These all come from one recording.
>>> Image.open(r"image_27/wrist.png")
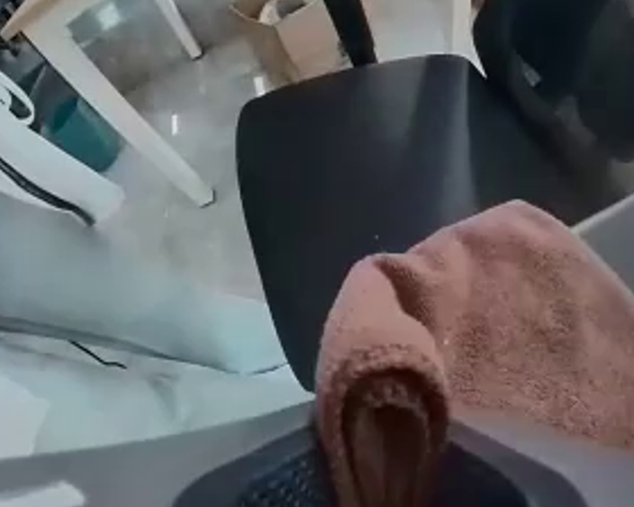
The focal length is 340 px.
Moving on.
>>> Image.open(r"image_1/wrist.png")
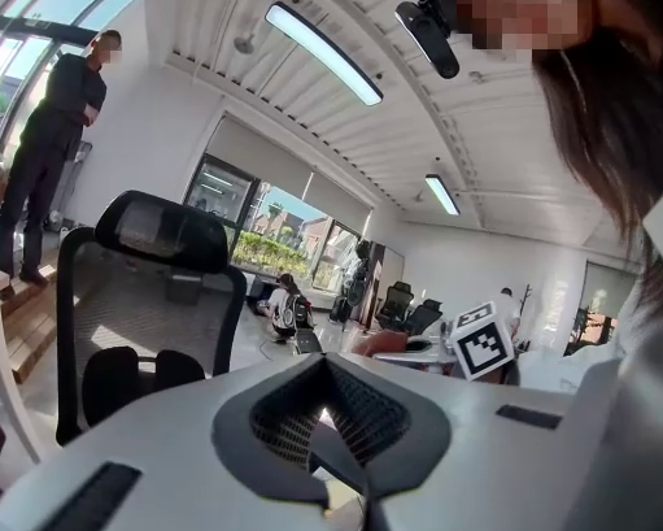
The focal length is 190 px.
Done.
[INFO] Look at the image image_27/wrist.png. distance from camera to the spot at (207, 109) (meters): 1.38
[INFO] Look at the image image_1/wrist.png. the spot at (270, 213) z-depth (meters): 3.26
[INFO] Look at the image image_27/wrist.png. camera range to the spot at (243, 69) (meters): 1.42
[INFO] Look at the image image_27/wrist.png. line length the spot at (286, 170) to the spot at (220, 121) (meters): 1.00
